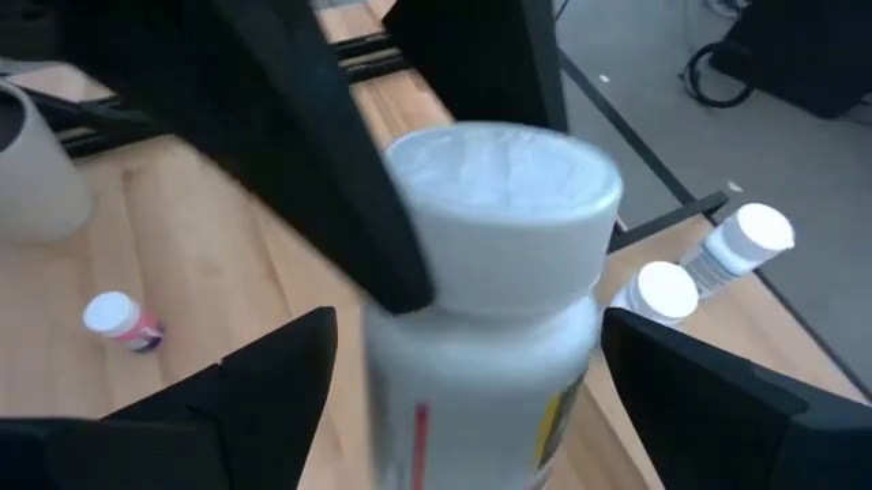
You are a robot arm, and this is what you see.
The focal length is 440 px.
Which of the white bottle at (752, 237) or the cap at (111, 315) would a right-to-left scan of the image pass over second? the cap
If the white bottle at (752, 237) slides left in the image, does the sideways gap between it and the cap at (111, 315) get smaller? yes
